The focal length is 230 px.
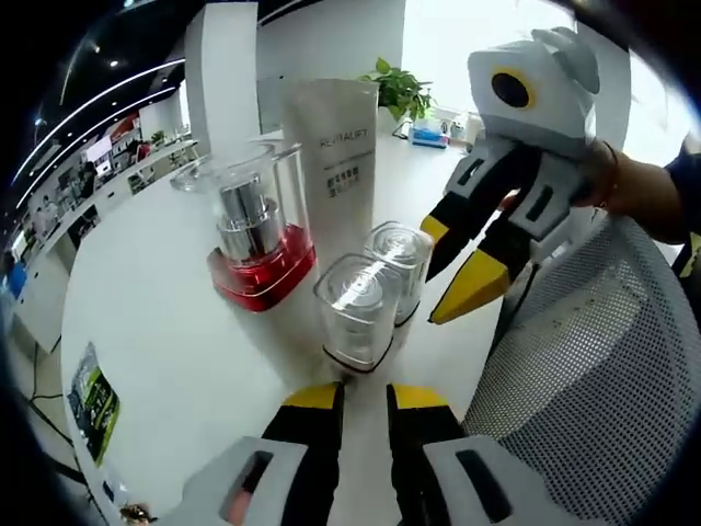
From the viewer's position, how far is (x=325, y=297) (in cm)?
7.6

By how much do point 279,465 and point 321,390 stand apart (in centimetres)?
5.2

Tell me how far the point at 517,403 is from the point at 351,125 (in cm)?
20.4

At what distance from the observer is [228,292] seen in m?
0.075

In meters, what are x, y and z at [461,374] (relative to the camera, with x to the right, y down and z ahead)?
(0.086, 0.083, 0.173)

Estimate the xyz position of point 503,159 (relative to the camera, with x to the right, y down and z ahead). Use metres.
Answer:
(0.086, -0.072, 0.109)

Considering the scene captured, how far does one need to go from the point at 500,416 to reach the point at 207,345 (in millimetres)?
262

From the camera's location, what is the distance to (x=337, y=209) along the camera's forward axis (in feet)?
0.318

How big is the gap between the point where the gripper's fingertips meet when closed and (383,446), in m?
0.074

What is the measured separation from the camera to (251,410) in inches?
5.63

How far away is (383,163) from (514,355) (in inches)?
20.61

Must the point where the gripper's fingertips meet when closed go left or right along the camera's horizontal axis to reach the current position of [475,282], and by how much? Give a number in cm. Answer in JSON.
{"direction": "right", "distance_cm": 5.7}

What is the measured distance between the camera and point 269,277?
73mm

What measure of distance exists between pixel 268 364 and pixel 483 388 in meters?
0.184

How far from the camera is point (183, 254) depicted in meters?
0.275

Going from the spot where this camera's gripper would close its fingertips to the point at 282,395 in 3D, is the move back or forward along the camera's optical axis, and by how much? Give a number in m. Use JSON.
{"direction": "forward", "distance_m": 0.033}

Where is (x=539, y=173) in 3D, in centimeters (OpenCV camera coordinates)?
(9.9, -5.7, 9.1)

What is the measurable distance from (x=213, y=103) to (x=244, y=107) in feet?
1.421

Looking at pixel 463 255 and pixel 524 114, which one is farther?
pixel 463 255

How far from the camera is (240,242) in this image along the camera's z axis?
67 mm

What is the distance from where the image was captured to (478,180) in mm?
120

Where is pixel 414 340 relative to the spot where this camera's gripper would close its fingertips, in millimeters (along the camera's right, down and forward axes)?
(50, 6, 73)

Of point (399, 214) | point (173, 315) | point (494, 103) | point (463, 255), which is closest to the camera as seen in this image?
point (494, 103)

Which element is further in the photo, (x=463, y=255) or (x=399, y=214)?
(x=399, y=214)

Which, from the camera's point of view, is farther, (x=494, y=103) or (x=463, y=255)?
(x=463, y=255)

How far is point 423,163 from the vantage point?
0.562 meters

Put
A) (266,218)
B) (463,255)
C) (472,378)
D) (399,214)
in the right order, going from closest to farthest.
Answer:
1. (266,218)
2. (472,378)
3. (463,255)
4. (399,214)
